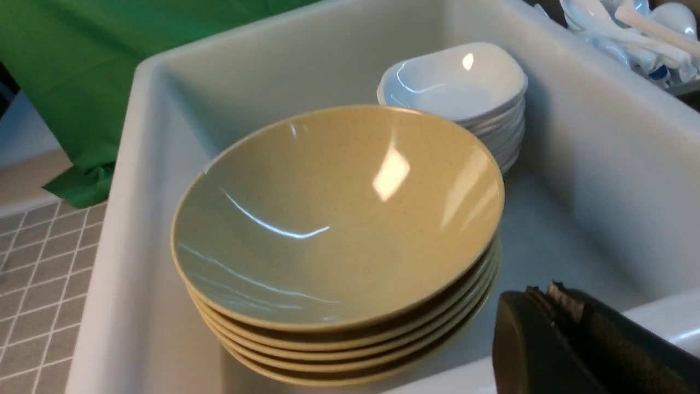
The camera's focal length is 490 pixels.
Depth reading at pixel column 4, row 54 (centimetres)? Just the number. 55.6
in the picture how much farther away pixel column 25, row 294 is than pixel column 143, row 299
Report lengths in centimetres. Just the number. 21.2
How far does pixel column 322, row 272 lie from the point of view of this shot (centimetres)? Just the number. 38.1
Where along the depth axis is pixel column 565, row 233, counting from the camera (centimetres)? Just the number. 42.3
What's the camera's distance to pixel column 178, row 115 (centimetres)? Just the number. 55.0
